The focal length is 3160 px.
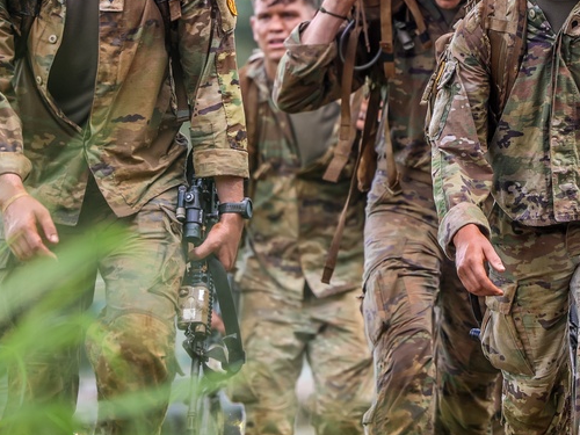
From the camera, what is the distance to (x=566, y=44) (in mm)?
11890

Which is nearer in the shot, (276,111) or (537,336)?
(537,336)

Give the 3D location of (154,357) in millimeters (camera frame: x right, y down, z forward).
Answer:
(-495, 514, 11564)

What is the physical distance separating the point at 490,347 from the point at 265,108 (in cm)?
580

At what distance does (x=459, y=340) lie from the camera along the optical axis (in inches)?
550

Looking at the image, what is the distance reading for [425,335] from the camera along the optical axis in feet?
43.1

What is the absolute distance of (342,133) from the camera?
14769mm

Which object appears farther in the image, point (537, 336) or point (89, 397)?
point (89, 397)

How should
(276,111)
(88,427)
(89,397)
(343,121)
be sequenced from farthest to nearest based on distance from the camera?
(89,397)
(276,111)
(343,121)
(88,427)

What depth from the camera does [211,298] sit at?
41.8 feet

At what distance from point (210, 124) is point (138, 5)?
22.5 inches

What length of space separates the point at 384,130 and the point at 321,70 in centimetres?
41

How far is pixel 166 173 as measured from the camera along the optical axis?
1262 cm

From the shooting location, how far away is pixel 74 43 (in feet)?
40.5

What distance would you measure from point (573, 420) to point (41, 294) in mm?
1970

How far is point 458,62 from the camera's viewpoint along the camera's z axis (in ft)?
39.4

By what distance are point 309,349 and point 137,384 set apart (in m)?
6.26

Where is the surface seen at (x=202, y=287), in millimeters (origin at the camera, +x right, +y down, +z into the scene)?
(-350, 278, 12639)

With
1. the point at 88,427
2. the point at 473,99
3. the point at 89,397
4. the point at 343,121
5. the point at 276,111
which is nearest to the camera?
the point at 88,427

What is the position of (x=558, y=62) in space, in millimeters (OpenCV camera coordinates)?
(1009, -584, 11852)

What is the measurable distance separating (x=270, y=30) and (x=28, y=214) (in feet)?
23.5

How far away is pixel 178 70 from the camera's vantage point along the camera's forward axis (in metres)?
13.0

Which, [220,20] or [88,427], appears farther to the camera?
[220,20]
